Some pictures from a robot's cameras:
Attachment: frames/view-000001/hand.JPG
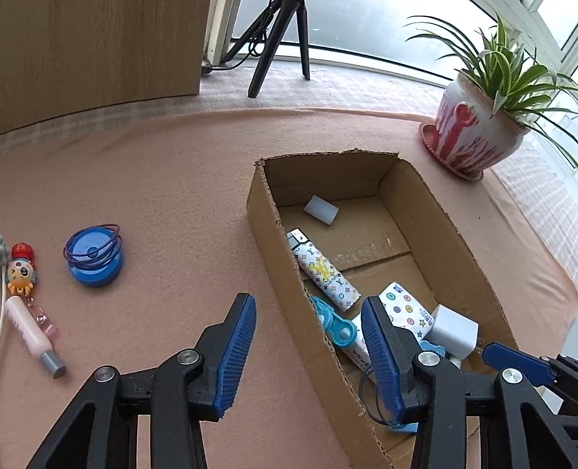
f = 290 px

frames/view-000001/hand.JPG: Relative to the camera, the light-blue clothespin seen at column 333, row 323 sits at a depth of 0.207 m.
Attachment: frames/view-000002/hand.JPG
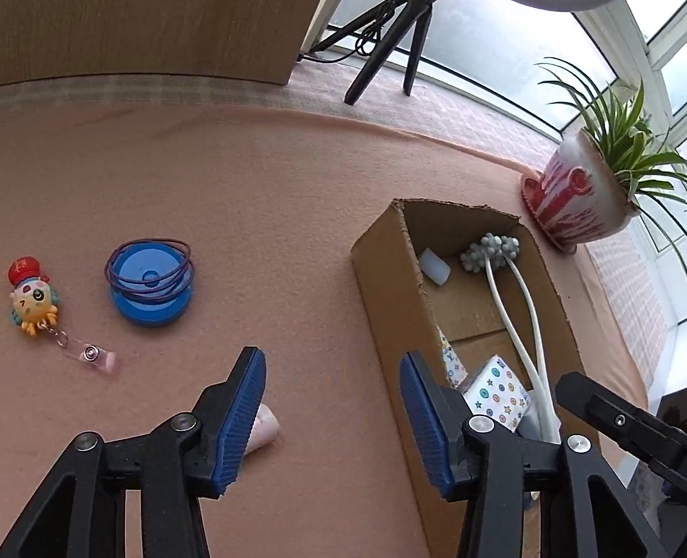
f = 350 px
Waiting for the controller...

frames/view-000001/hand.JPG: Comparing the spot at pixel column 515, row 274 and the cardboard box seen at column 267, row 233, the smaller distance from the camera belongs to the cardboard box seen at column 267, row 233.
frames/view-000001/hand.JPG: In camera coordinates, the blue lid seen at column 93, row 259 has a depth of 0.187 m.
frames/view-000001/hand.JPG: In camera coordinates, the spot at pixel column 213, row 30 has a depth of 0.375 m.
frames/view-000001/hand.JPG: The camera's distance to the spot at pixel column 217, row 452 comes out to 0.155 m.
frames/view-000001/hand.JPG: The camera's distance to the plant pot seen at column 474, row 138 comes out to 0.353 m.
